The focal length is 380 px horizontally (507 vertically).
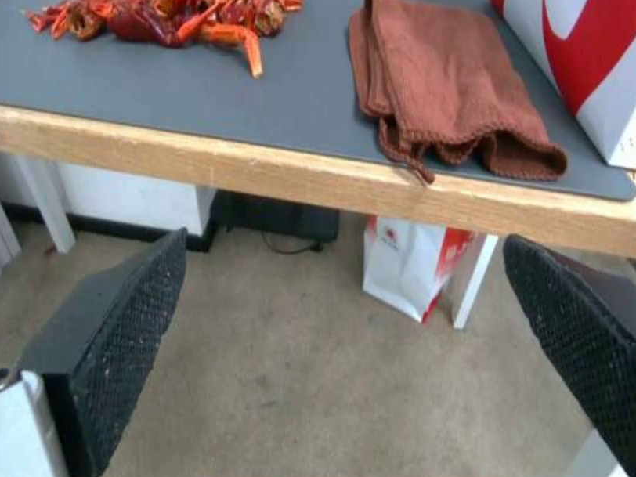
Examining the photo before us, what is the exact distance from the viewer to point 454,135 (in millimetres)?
233

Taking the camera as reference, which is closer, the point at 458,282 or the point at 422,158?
the point at 422,158

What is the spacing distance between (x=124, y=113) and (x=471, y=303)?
3.288 ft

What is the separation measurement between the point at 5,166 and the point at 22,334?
401 mm

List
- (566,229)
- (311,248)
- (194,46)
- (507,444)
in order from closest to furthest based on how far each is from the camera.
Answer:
(566,229)
(194,46)
(507,444)
(311,248)

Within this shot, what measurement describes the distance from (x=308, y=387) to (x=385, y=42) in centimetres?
77.2

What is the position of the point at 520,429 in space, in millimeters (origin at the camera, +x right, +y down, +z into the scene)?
(485, 343, 923)

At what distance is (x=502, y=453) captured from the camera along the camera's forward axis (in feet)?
2.92

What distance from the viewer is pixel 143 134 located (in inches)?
9.54

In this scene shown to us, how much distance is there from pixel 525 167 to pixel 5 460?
0.856 ft

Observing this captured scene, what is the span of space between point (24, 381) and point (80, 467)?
1.7 cm

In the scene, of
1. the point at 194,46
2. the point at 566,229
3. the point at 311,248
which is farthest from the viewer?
the point at 311,248

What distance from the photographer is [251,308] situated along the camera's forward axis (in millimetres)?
1085

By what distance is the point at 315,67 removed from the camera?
1.012ft

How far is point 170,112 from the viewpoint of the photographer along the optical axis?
0.26 m

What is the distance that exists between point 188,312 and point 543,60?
967mm

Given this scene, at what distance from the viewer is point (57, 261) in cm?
114.6

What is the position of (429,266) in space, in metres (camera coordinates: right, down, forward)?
(0.296, 0.056, 1.013)

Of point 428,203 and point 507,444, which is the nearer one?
point 428,203

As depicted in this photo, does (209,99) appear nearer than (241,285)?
Yes

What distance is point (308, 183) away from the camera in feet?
0.78

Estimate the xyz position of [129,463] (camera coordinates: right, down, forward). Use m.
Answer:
(-0.415, 0.372, 0.838)

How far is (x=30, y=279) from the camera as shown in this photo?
110.2cm
